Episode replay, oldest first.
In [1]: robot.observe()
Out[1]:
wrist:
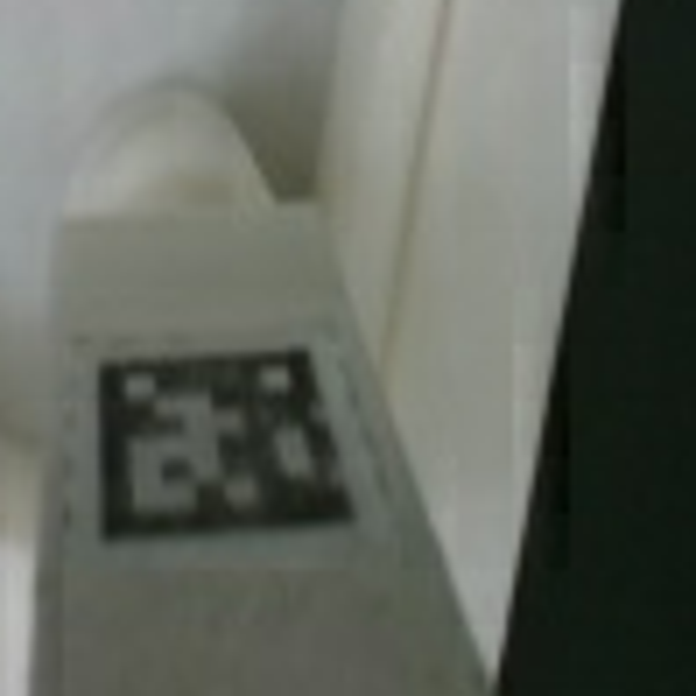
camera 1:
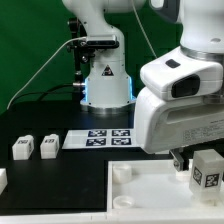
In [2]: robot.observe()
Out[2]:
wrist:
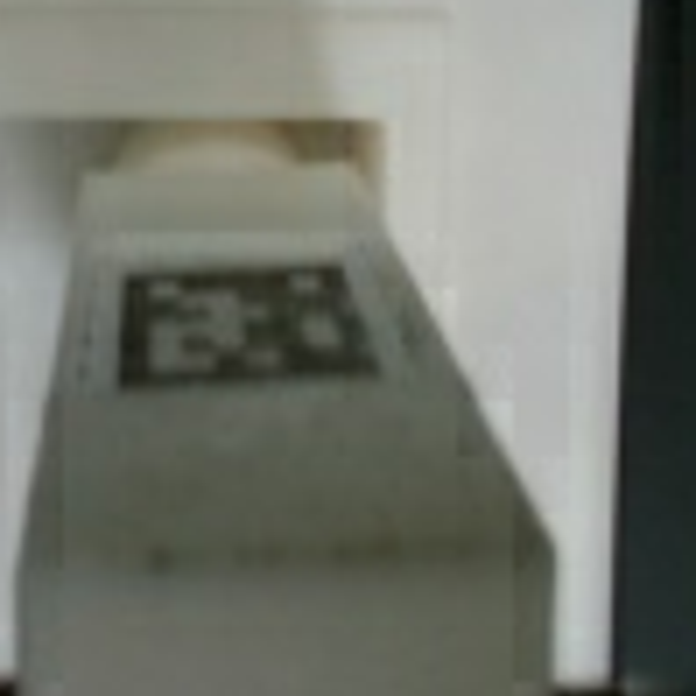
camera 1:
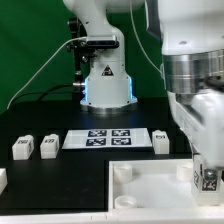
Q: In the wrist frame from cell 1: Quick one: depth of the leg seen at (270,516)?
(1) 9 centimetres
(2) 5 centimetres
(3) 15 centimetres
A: (1)
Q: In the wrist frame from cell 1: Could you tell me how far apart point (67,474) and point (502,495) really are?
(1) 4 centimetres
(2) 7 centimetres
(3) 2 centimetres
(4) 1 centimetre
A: (2)
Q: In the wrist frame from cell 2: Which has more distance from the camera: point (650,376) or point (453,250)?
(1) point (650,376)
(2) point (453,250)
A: (1)
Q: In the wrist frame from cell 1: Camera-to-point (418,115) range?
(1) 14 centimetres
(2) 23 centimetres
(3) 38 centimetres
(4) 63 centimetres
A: (1)
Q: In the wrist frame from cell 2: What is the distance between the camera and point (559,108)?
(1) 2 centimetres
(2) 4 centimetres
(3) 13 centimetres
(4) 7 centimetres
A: (3)
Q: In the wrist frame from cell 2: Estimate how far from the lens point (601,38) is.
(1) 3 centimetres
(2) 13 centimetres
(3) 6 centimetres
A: (2)
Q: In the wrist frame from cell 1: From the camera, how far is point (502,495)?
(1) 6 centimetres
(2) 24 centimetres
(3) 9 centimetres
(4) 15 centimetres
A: (4)
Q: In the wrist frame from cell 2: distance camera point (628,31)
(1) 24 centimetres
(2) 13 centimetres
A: (2)
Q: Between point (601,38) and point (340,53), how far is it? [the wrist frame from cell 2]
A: 3 centimetres
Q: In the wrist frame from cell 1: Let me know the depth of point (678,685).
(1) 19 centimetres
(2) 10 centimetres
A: (1)
